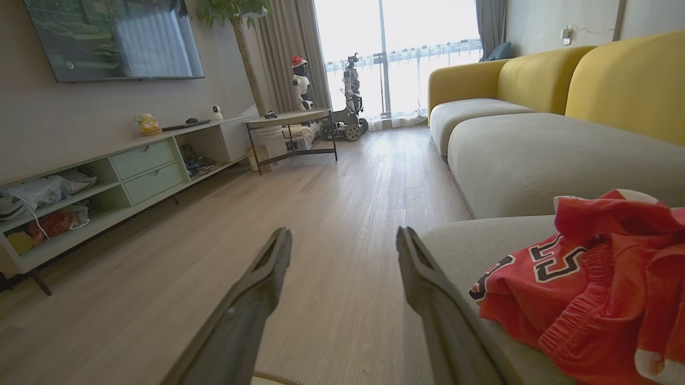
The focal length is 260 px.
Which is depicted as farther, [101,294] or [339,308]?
[101,294]

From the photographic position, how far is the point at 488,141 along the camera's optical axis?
1.008 metres

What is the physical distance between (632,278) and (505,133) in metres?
0.995

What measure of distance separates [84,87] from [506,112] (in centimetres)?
253.8

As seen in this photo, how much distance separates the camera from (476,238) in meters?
0.439

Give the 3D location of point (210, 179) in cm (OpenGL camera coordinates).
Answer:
(-125.3, 12.4, -253.0)

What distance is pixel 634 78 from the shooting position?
905 mm

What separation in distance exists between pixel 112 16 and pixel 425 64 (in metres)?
3.245

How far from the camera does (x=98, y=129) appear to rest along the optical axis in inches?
63.98

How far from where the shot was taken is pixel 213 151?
2.217 meters

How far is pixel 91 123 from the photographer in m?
1.589

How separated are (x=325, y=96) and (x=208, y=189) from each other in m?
2.138

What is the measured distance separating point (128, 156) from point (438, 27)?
141.71 inches

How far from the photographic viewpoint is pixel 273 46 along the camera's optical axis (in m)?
3.481

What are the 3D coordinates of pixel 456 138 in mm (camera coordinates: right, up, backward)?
(603, 282, -1393)

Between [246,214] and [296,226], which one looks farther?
[246,214]

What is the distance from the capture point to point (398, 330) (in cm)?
69.9

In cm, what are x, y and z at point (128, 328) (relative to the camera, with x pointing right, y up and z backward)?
(-70.4, -44.9, -85.9)

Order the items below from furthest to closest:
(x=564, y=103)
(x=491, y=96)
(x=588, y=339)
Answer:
(x=491, y=96), (x=564, y=103), (x=588, y=339)

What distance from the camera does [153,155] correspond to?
63.77 inches

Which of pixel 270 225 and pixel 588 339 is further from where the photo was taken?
pixel 270 225

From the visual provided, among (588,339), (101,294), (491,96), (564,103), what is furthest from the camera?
(491,96)

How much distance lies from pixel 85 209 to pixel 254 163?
1286 mm
